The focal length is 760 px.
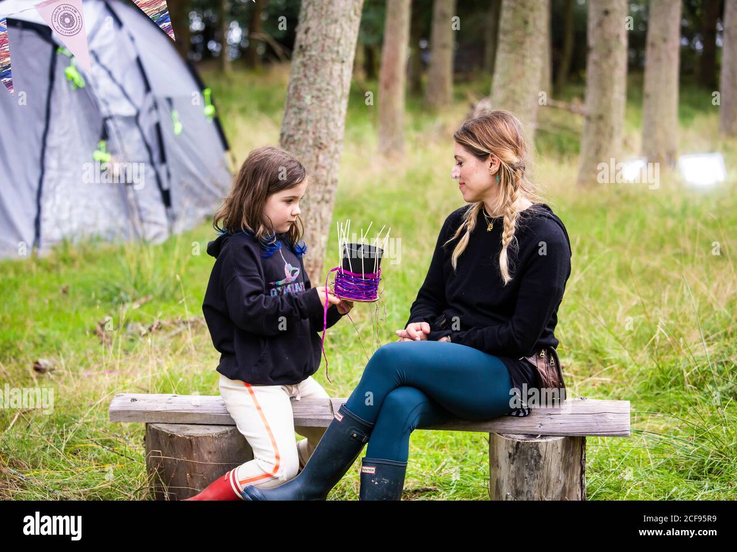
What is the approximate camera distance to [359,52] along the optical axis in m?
23.4

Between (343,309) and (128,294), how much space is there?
3.37 meters

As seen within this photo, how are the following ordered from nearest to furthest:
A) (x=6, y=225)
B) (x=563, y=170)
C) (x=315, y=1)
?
1. (x=315, y=1)
2. (x=6, y=225)
3. (x=563, y=170)

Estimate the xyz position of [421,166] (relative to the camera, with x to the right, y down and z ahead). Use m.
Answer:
(0.69, -1.44, 10.04)

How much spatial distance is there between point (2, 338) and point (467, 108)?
12649mm

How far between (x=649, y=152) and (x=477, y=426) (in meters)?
8.94

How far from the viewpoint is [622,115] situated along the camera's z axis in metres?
9.33

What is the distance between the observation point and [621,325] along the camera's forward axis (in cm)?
465

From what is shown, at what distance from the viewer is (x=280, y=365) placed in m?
2.90

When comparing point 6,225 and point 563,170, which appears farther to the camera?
point 563,170

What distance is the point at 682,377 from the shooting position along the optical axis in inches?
158

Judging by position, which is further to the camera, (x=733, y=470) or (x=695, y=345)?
(x=695, y=345)

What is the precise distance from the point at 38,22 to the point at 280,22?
3517mm

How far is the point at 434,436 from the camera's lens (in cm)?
390

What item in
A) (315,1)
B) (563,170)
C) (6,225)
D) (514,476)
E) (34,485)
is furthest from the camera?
(563,170)

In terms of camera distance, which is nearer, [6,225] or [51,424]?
[51,424]

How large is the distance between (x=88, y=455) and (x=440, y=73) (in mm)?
14810

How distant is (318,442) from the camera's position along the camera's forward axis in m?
3.06

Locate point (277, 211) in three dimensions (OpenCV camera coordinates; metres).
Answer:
(-0.35, -0.25, 2.89)

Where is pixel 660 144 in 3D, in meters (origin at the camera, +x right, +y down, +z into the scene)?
(4.06, -1.83, 10.62)

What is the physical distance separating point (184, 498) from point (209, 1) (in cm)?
2267

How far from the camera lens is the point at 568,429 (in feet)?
8.95

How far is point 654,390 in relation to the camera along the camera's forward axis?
4.02 metres
